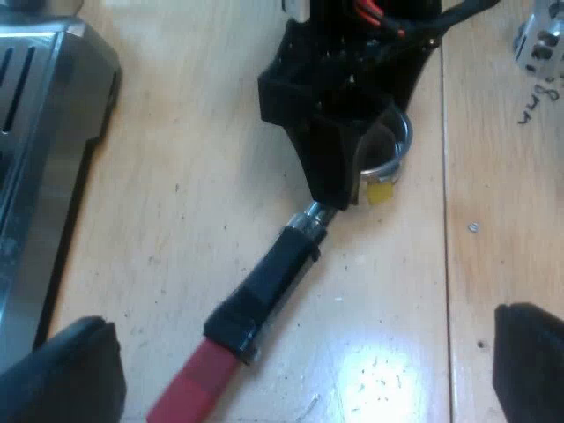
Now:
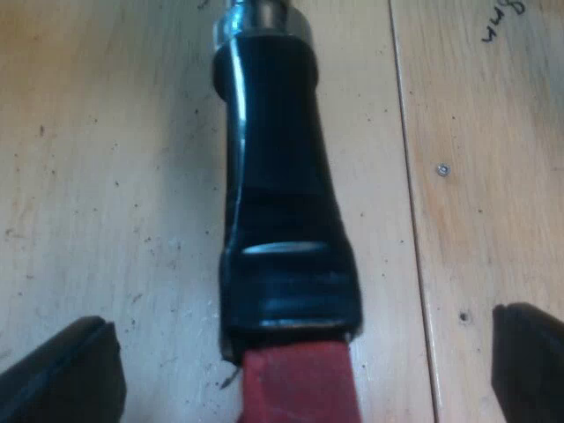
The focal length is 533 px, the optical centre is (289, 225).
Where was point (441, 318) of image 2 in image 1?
[462, 345]
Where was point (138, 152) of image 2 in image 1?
[242, 205]
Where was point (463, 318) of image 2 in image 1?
[481, 346]
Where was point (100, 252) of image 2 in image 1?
[210, 276]
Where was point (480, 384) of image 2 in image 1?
[489, 399]
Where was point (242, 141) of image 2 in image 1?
moved
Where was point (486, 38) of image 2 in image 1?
[522, 121]
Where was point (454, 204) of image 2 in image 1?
[481, 255]
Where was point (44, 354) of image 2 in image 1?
on the gripper
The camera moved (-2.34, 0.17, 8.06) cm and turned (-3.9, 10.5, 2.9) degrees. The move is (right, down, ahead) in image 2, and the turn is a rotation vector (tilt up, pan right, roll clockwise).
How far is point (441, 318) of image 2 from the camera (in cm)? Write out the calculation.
Match in image 1: (462, 345)
Lens distortion: small
With the camera's turn undone = (462, 345) rotated by (3.9, -10.5, -2.9) degrees = (362, 297)
Shift in x = 362 - 441 = -79 px
Pixels from centre = 362 - 289 = 73 px
Depth = (focal length · move right - pixels from centre · move ahead) / shift = (533 · (-2.34) - 73 · 8.06) / (-79) = (-1247.22 - 588.38) / (-79) = -1835.6 / (-79) = 23.2 cm
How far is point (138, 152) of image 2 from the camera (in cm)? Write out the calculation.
Match in image 1: (242, 205)
Lens distortion: small
With the camera's turn undone = (242, 205) rotated by (3.9, -10.5, -2.9) degrees = (138, 172)
Shift in y = 172 - 152 = 20 px
Pixels from centre = 172 - 225 = -53 px
Depth = (focal length · move down - pixels from centre · move ahead) / shift = (533 · 0.17 - (-53) · 8.06) / 20 = (90.61 - (-427.18)) / 20 = 517.79 / 20 = 25.9 cm
